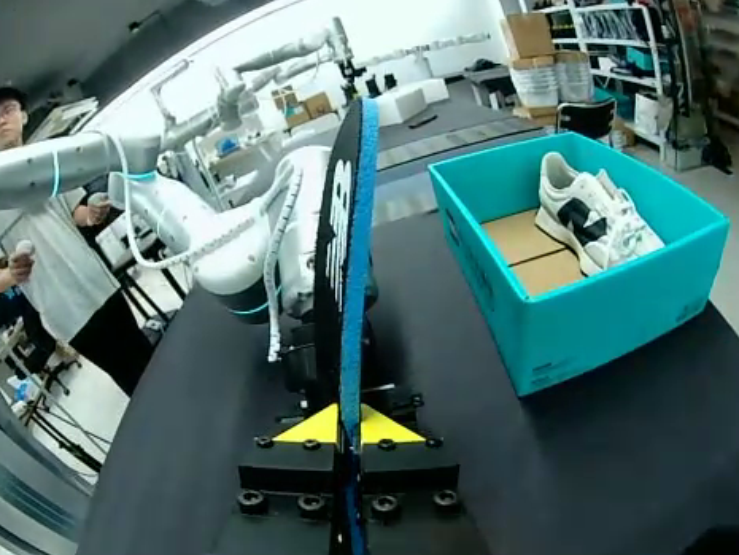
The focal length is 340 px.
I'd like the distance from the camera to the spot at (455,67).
From where the picture was taken, the spot at (455,67) is about 3.552 m away.
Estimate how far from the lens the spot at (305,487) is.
Along the camera's viewing axis, the spot at (305,487) is 0.071 m out.
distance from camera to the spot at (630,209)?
The spot at (630,209) has a depth from the camera of 0.335 m.
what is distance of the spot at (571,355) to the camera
In camera coordinates, the spot at (571,355) has a depth of 0.276 m.
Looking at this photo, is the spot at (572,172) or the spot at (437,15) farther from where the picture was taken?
Of the pair the spot at (572,172) and the spot at (437,15), the one farther out is the spot at (437,15).
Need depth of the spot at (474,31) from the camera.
The depth of the spot at (474,31) is 3.310 m.
